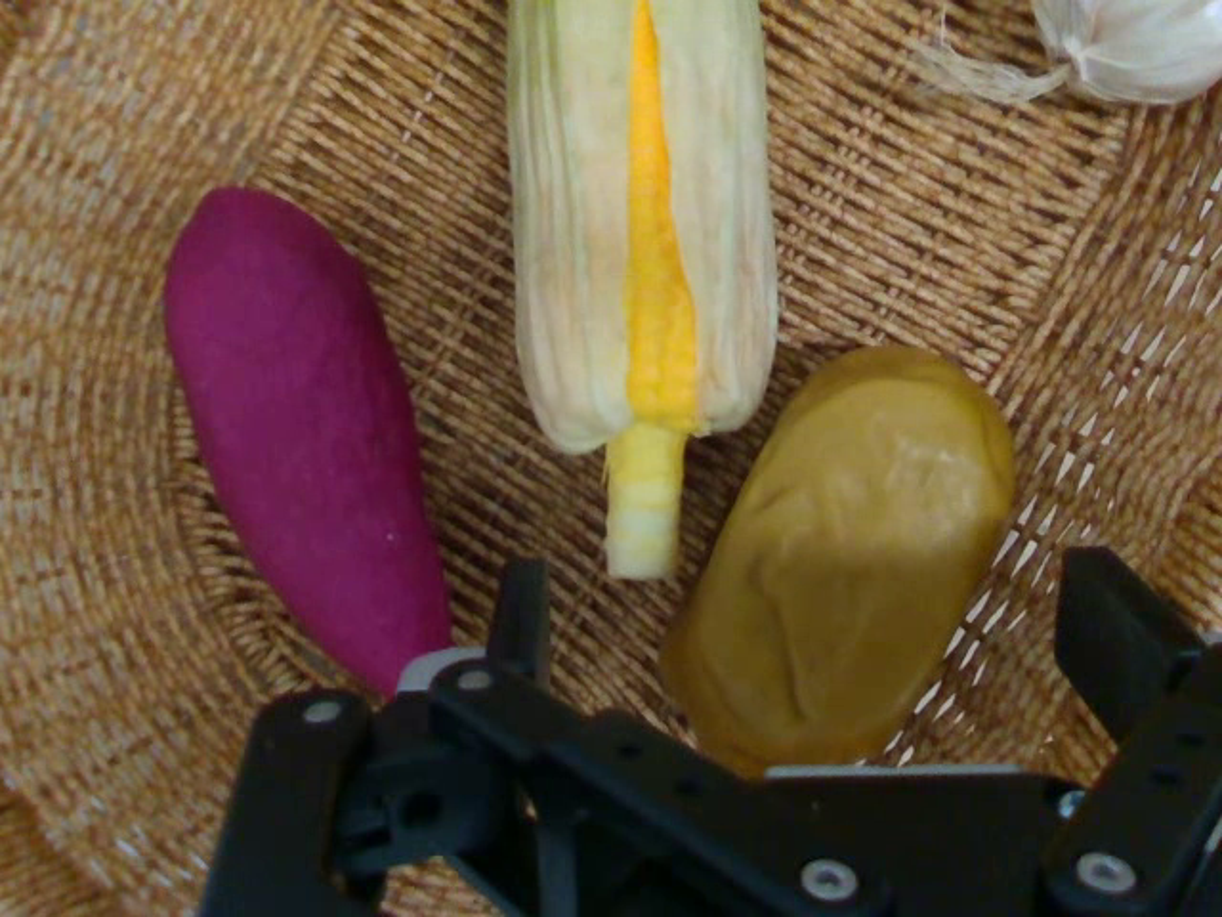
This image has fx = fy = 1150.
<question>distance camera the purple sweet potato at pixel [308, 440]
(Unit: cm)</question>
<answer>around 23.6 cm</answer>
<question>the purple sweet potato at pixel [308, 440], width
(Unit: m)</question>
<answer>around 0.043 m</answer>
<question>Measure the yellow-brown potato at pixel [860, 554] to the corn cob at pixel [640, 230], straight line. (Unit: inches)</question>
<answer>around 2.9 in</answer>
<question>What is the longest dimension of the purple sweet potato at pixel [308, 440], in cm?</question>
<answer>around 11.1 cm</answer>
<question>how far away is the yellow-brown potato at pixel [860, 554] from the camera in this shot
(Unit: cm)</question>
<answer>around 21.0 cm</answer>
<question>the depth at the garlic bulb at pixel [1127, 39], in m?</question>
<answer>around 0.222 m</answer>
